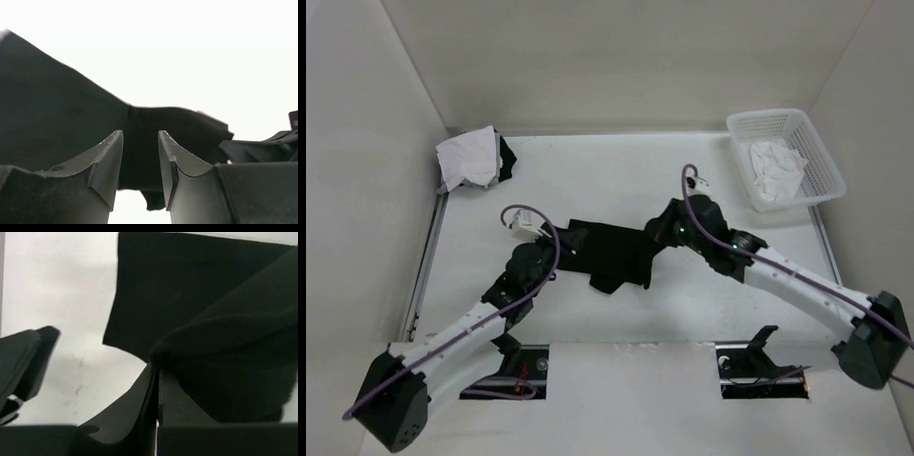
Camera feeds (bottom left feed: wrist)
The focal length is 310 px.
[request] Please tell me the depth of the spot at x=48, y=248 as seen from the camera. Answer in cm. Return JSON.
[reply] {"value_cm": 54.8}
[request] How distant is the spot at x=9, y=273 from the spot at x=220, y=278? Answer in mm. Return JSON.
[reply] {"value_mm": 489}
